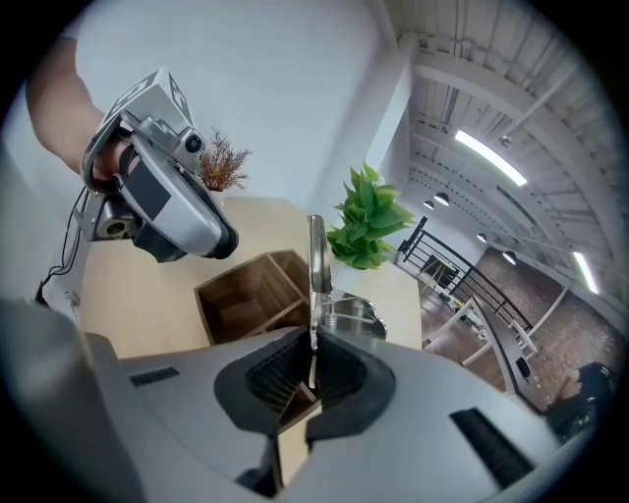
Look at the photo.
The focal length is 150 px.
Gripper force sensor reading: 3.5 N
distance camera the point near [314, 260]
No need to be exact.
12cm.
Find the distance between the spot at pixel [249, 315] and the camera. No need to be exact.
24cm.
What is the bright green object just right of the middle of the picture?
A leafy plant
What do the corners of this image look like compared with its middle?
The corners are black, because the wide-angle view is roughly circular.
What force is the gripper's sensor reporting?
3.5 N
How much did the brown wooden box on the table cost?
The photo can't show what the box cost, so I can't tell.
